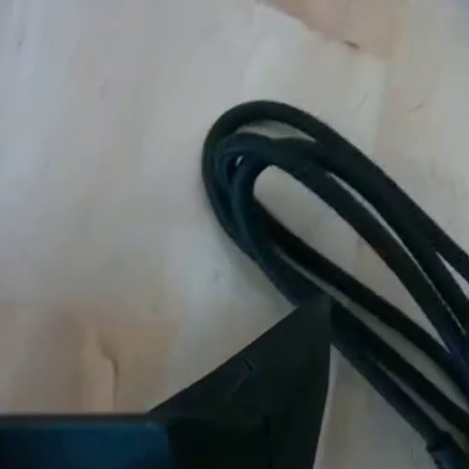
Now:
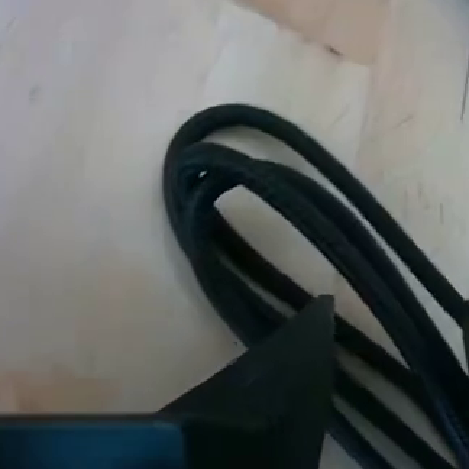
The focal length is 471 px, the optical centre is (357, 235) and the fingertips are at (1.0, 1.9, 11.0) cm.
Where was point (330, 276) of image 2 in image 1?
[352, 243]
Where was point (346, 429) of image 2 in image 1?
[379, 374]
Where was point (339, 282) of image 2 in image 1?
[360, 248]
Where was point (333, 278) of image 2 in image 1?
[355, 245]
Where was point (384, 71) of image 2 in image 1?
[399, 63]
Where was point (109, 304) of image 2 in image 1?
[167, 267]
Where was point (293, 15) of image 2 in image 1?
[317, 14]
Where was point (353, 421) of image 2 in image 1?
[385, 370]
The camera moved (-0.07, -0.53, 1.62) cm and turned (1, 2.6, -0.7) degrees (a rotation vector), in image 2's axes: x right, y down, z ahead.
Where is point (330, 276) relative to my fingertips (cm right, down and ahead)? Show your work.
In image 1: (352, 243)
Lens distortion: small
Corrected for the turn = (352, 243) rotated by (-1, -2.6, 0.7) degrees = (330, 251)
Disparity in y = 251 − 276 = -25 px
Pixels from centre = 251 − 235 = 16 px
Depth = (focal length × move down − pixels from centre × move ahead) / disparity = (471 × (-0.53) − 16 × 1.62) / (-25) = (-249.63 − 25.92) / (-25) = -275.55 / (-25) = 11.0 cm
Right of the camera = (x − centre x) × depth / focal length = (330 − 357) × 11.0 / 471 = -0.6 cm
Down from the camera = (y − centre y) × depth / focal length = (276 − 235) × 11.0 / 471 = 1.0 cm
From the fingertips = (right, down, depth) − fingertips = (-0.6, 1.0, 11.0) − (1.0, 1.9, 11.0) = (-1.6, -0.9, 0.0) cm
Between the fingers? yes
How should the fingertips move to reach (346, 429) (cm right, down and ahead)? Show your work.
In image 1: (379, 374)
Lens distortion: small
Corrected for the turn = (379, 374) rotated by (-1, -2.6, 0.7) degrees = (356, 383)
Disparity in y = 383 − 429 = -46 px
Pixels from centre = 383 − 235 = 148 px
Depth = (focal length × move down − pixels from centre × move ahead) / disparity = (471 × (-0.53) − 148 × 1.62) / (-46) = (-249.63 − 239.76) / (-46) = -489.39 / (-46) = 10.6 cm
Right of the camera = (x − centre x) × depth / focal length = (346 − 357) × 10.6 / 471 = -0.2 cm
Down from the camera = (y − centre y) × depth / focal length = (429 − 235) × 10.6 / 471 = 4.4 cm
From the fingertips = (right, down, depth) − fingertips = (-0.2, 4.4, 10.6) − (1.0, 1.9, 11.0) = (-1.2, 2.5, -0.4) cm
Between the fingers? no
